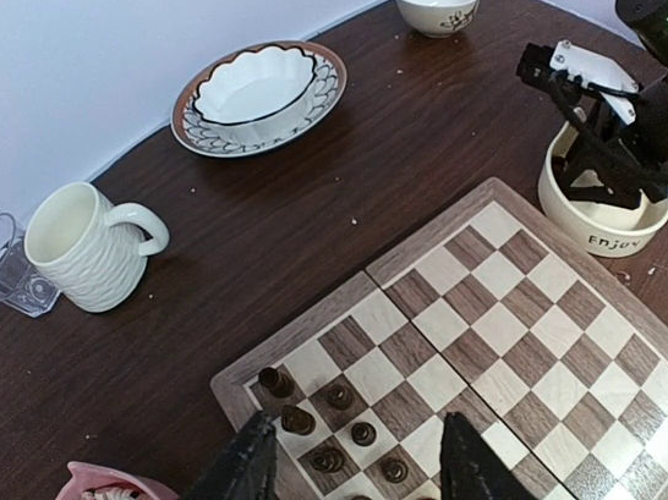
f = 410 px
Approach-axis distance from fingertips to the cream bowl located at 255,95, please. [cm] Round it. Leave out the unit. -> 42
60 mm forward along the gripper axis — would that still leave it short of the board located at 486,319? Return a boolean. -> True
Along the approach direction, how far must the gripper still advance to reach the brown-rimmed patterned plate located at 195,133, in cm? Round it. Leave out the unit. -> 35
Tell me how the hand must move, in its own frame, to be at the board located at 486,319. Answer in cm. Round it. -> 9 right, 9 down, 16 forward
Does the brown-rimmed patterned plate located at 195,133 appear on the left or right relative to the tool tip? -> left
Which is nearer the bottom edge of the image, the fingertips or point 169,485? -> Point 169,485
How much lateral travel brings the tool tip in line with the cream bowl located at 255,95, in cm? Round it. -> 12 left
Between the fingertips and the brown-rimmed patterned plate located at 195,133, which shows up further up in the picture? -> The brown-rimmed patterned plate located at 195,133
